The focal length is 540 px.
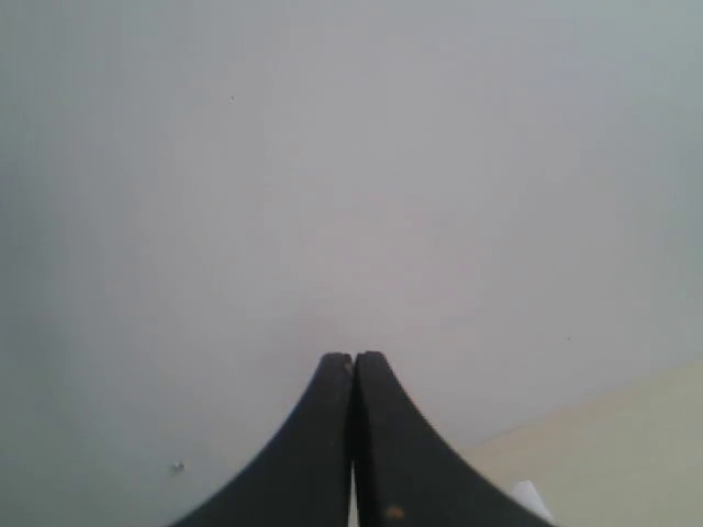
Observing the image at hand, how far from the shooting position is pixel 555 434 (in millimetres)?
608

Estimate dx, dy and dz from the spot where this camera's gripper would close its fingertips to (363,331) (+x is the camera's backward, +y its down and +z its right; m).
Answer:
(-0.537, 0.074, 0.017)

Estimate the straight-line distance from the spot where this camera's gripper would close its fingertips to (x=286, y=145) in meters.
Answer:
0.491

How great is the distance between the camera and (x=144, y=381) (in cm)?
71.5

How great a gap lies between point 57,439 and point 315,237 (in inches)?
18.26

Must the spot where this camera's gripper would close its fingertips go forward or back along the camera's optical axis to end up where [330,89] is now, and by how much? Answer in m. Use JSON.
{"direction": "forward", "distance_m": 0.460}

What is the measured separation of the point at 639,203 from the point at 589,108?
0.383 ft

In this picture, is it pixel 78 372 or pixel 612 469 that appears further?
pixel 78 372

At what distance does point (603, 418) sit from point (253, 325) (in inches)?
16.29

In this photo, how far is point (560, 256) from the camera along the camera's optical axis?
23.99 inches

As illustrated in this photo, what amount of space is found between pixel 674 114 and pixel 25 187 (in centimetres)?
70.9

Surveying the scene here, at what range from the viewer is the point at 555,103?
0.568 meters

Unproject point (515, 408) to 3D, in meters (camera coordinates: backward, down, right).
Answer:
(-0.654, 0.198, 0.199)

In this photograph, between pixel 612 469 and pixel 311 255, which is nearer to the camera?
pixel 612 469

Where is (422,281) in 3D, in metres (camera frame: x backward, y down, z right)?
(-0.637, 0.044, 0.085)

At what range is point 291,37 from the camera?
22.08 inches

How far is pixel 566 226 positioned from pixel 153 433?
0.586 meters

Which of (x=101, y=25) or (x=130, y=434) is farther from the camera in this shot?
(x=130, y=434)

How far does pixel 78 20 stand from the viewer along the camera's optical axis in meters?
0.567

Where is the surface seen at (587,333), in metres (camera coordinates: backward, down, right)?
(-0.624, 0.102, 0.271)

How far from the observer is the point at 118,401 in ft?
2.385

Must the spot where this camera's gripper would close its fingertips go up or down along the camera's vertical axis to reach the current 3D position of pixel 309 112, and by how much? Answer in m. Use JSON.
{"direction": "up", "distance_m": 0.174}

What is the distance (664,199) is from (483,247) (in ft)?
0.626

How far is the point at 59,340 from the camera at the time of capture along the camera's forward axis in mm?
712

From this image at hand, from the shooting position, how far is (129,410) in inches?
28.65
